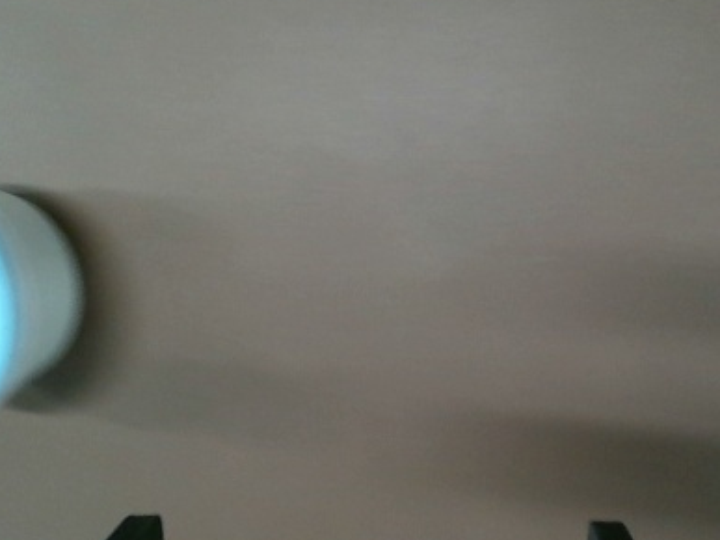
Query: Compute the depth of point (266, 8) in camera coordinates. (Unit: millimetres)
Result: Estimated at 333mm.
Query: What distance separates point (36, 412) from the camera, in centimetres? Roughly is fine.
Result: Roughly 40cm from the viewpoint.
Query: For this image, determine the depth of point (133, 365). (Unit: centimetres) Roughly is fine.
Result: 38cm from the camera.
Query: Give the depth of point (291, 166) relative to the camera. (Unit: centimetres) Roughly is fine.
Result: 34cm from the camera.
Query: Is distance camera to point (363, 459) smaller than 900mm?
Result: yes
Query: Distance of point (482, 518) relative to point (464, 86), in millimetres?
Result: approx 193mm
